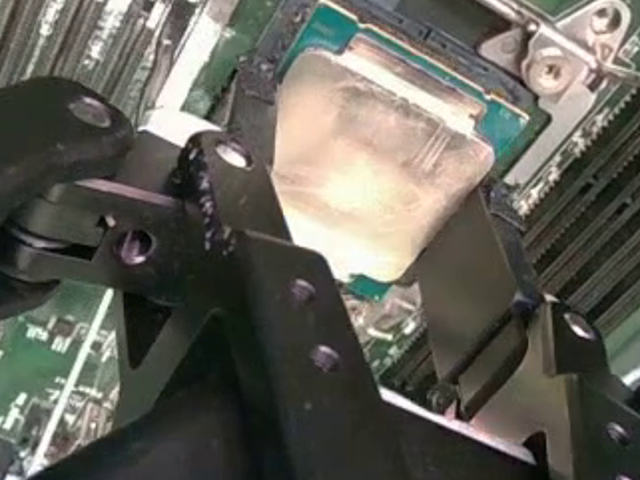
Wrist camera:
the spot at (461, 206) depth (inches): 6.0
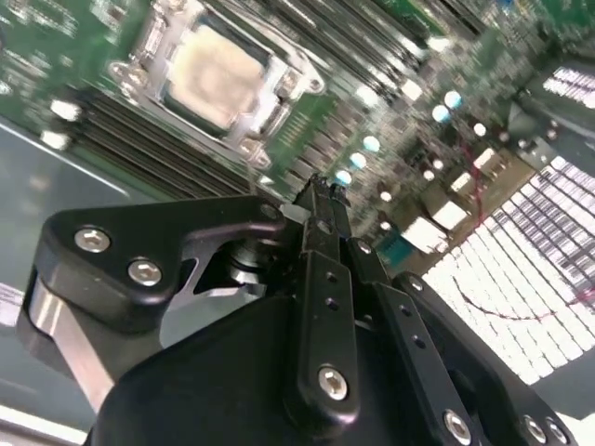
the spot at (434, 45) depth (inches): 7.0
